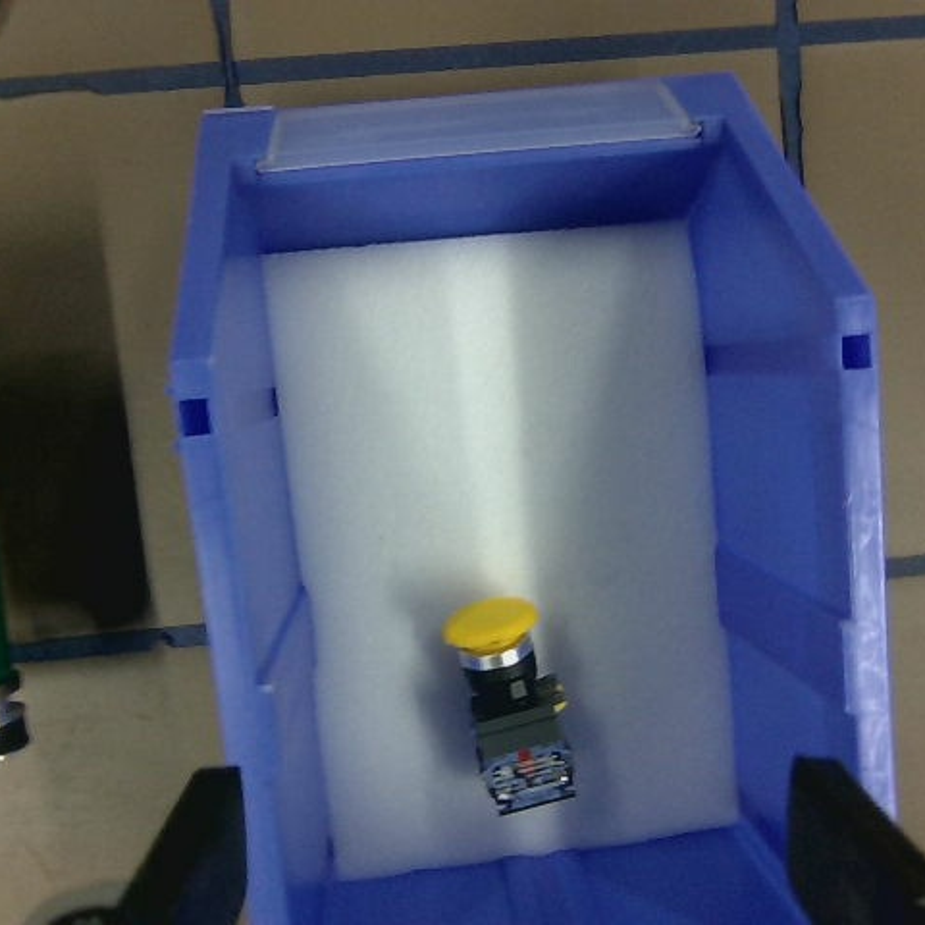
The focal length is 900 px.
The approach-axis offset between the TCP and the yellow-capped button located at <494, 625> is 189mm.
